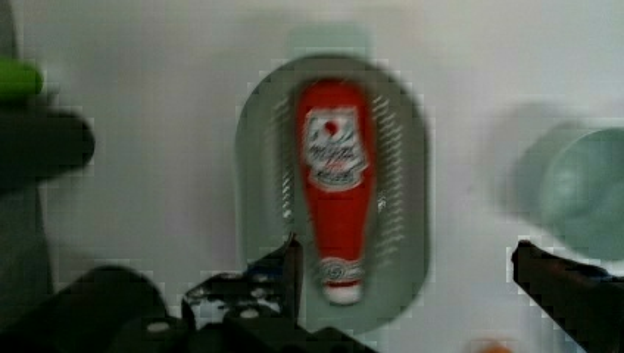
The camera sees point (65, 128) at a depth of 38.4 centimetres.
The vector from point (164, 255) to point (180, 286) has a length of 3.2 centimetres.
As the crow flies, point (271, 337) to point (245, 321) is 0.9 centimetres.
